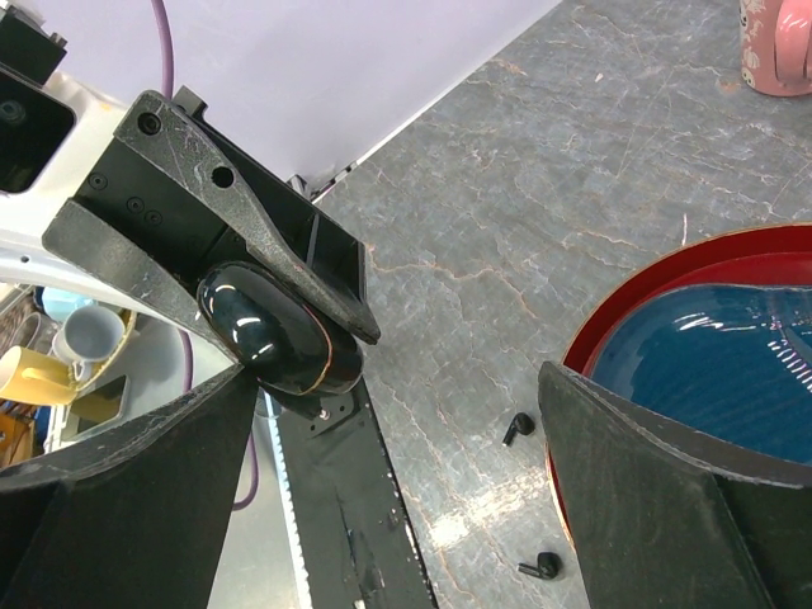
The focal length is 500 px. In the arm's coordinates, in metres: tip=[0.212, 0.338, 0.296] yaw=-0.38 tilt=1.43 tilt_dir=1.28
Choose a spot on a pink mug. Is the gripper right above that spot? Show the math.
Pink mug: pixel (777, 26)
Where the gripper would land: (595, 506)
Offset right in the picture: about 0.194 m
Offset up in the picture: about 0.265 m
Picture right, in the arm's axes = (cos(yaw), sin(yaw)) = (cos(-0.38), sin(-0.38)) = (0.929, -0.371)
Picture up, in the arm's axes = (-sin(yaw), cos(yaw)) = (0.371, 0.929)
Move = offset right * picture right + offset up * picture up = 0.194 * (0.929, -0.371) + 0.265 * (0.371, 0.929) = (0.279, 0.174) m
Goal = tip + move = (0.212, 0.338) + (0.279, 0.174) = (0.491, 0.512) m
Length of the move = sqrt(0.279^2 + 0.174^2) = 0.329 m
Lined up (within 0.02 m)? 0.329 >= 0.02, so no
